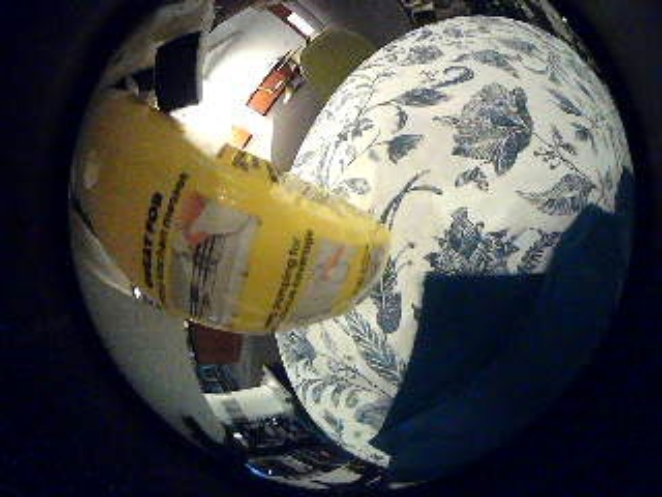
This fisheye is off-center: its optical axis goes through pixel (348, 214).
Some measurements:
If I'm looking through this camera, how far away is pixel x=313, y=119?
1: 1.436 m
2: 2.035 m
2: 2.035 m

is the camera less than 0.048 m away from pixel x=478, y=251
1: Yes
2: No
2: No

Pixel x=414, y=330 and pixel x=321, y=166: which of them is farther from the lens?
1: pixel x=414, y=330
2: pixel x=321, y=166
2: pixel x=321, y=166

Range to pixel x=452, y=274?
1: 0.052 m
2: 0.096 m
2: 0.096 m

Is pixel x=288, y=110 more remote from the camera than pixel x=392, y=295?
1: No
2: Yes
2: Yes

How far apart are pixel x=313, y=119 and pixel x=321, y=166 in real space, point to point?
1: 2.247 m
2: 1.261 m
1: 2.247 m

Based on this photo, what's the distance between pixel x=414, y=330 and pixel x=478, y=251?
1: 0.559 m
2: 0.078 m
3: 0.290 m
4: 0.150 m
2: 0.078 m

